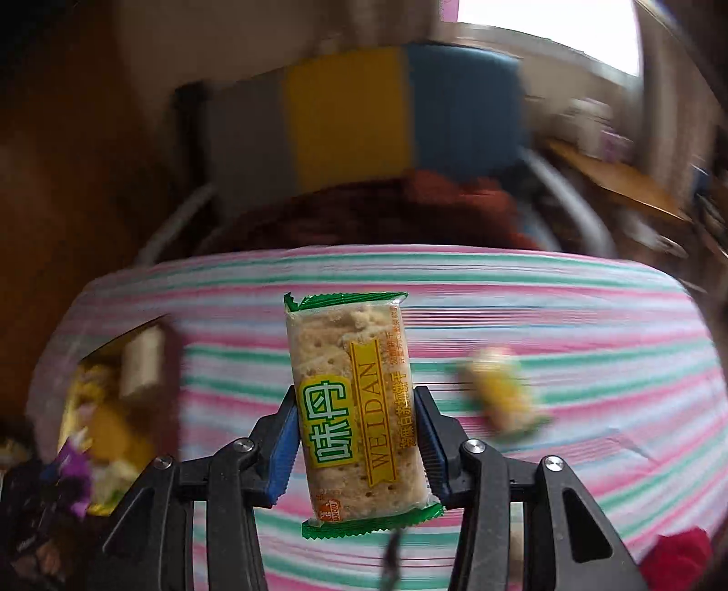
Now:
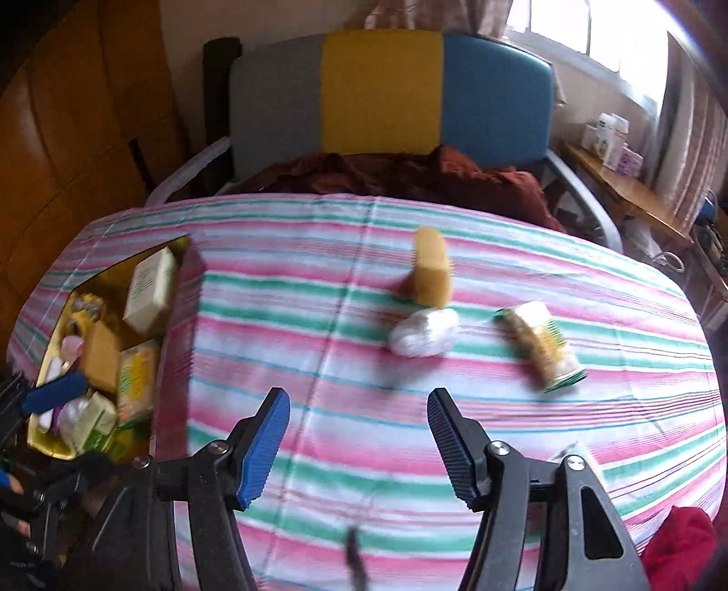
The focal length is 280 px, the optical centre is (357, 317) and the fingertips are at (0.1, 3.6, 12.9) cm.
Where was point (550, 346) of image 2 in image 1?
[512, 395]
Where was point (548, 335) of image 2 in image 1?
[509, 384]
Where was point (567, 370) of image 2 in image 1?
[528, 419]
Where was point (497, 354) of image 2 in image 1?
[456, 409]
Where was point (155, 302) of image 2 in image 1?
[144, 381]
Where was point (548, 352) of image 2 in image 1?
[510, 401]
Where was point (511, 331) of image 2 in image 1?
[472, 383]
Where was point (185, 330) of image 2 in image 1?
[174, 405]
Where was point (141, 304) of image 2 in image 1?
[132, 385]
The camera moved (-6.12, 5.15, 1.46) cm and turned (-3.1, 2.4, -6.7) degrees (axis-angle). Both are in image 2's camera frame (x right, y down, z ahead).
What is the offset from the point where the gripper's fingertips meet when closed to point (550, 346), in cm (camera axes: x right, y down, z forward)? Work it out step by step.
Match in image 1: (512, 395)
Lens distortion: too large to triangulate
Depth ≈ 22.7 cm
Right of the camera ≈ 19.0 cm
Down from the camera ≈ 2.9 cm
From the fingertips = (right, down, depth) - fingertips = (19.0, 2.9, 22.7) - (0.1, 3.6, 12.9) = (18.9, -0.7, 9.8) cm
If I closed now, would that point be between the fingertips? no
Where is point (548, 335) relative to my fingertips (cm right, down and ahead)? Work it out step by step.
Match in image 1: (509, 384)
Lens distortion: too large to triangulate
Depth ≈ 23.5 cm
Right of the camera ≈ 19.4 cm
Down from the camera ≈ 1.8 cm
From the fingertips = (right, down, depth) - fingertips = (19.4, 1.8, 23.5) - (0.1, 3.6, 12.9) = (19.3, -1.8, 10.6) cm
If I closed now, would that point be between the fingertips? no
